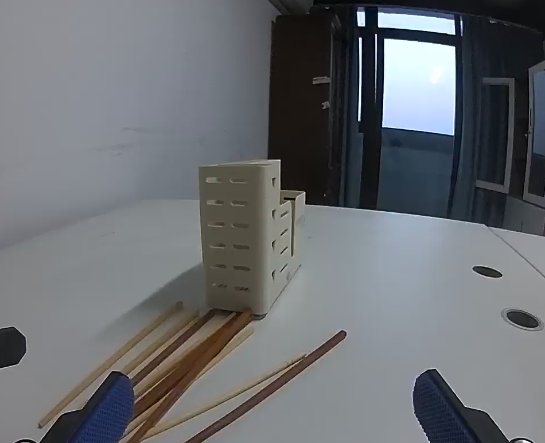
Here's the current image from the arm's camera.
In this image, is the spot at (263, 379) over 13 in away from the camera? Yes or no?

No.

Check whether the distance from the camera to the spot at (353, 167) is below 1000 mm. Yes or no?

No.

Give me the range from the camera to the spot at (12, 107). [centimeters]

70.8 cm from the camera.

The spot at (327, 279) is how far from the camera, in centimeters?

Roughly 45.9 cm.

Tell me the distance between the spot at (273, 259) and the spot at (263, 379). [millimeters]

Close to 139 mm.

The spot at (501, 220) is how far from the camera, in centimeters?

About 246.1 cm.

